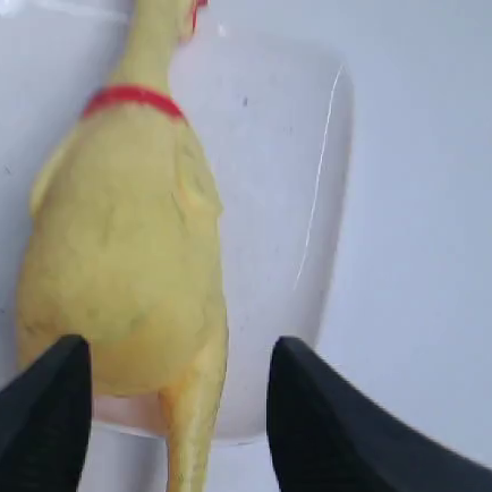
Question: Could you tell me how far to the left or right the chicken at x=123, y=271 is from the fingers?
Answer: 1.7 cm left.

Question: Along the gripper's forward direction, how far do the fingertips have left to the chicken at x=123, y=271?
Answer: 6.2 cm.

